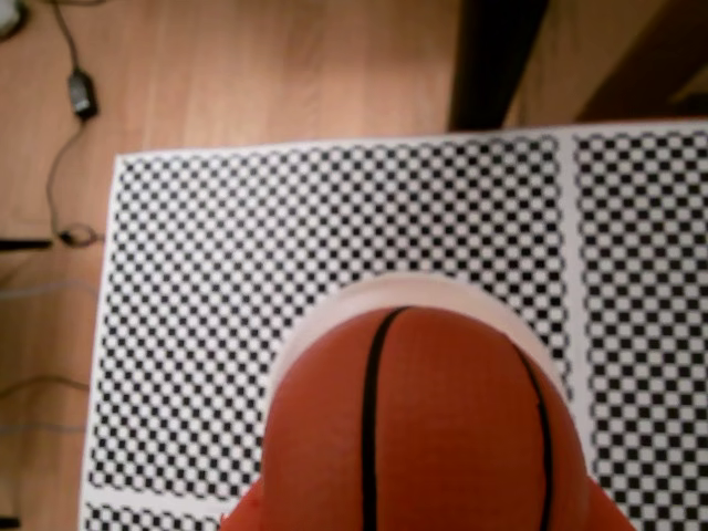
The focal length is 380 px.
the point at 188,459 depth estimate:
22 centimetres
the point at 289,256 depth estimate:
22 centimetres
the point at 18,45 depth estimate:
105 centimetres
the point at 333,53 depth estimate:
92 centimetres
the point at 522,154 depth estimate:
21 centimetres
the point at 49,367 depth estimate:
88 centimetres
